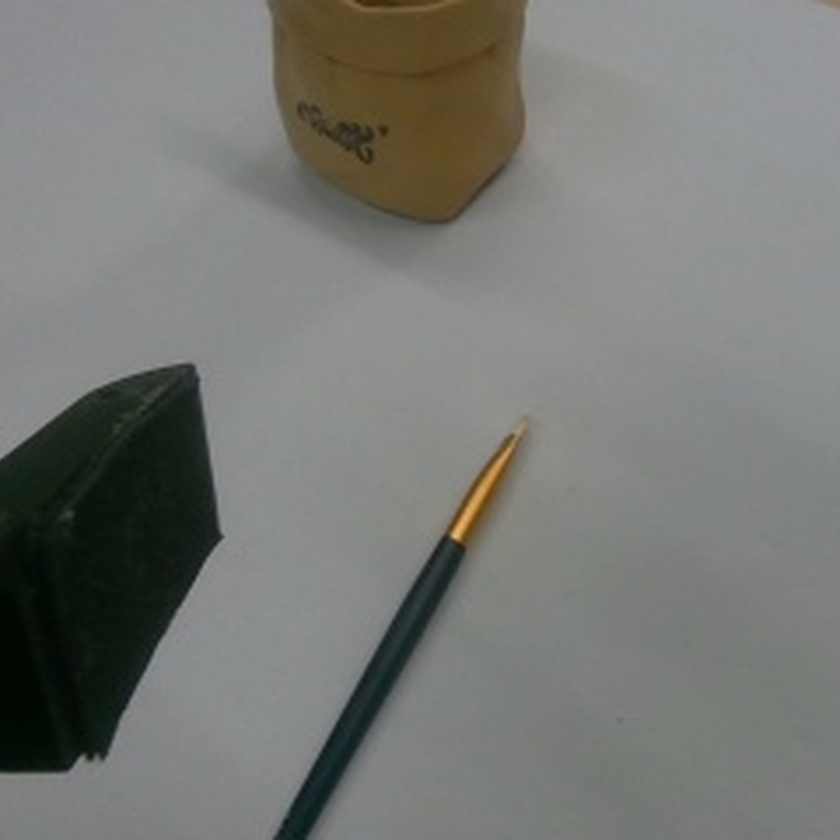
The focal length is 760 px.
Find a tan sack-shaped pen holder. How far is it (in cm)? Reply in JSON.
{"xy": [397, 68], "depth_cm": 21.3}
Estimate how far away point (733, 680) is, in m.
0.181
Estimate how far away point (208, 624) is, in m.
0.192
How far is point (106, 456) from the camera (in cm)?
7.0
